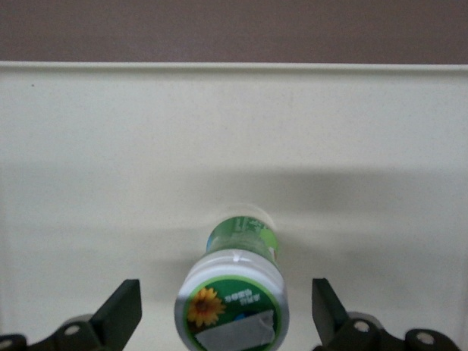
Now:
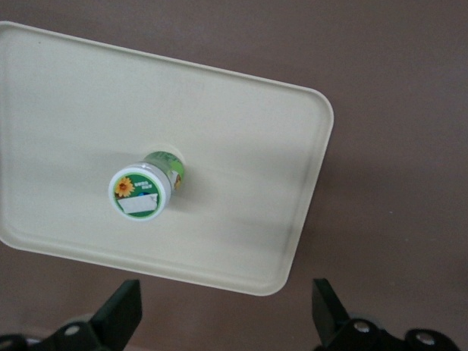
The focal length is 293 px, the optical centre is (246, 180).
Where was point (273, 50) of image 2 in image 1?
[397, 20]
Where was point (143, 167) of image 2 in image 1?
[236, 260]
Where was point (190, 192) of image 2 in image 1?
[289, 273]
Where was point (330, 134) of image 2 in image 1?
out of view
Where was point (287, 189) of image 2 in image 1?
[452, 240]
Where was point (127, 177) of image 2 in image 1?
[209, 288]
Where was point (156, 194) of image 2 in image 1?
[271, 311]
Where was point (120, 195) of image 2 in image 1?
[200, 325]
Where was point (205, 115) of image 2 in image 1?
[301, 146]
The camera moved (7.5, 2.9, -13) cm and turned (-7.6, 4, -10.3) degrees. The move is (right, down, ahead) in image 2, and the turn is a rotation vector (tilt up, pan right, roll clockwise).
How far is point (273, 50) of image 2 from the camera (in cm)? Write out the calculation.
Match in image 1: (397, 20)
Lens distortion: small
Without the rotation = (397, 20) rotated by (7.6, -4, 10.3) degrees = (413, 3)
Shift in x = 413 - 273 = 140 px
Pixels from centre = 413 - 246 = 167 px
Depth = (focal length * move right - pixels from centre * move ahead) / shift = (293 * 7.5 - 167 * (-13)) / 140 = (2197.5 - (-2171)) / 140 = 4368.5 / 140 = 31.2 cm
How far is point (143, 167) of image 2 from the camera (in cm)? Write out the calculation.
Match in image 1: (236, 260)
Lens distortion: small
Without the rotation = (236, 260) rotated by (7.6, -4, 10.3) degrees = (206, 215)
Shift in x = 206 - 143 = 63 px
Pixels from centre = 206 - 246 = -40 px
Depth = (focal length * move right - pixels from centre * move ahead) / shift = (293 * 7.5 - (-40) * (-13)) / 63 = (2197.5 - 520) / 63 = 1677.5 / 63 = 26.6 cm
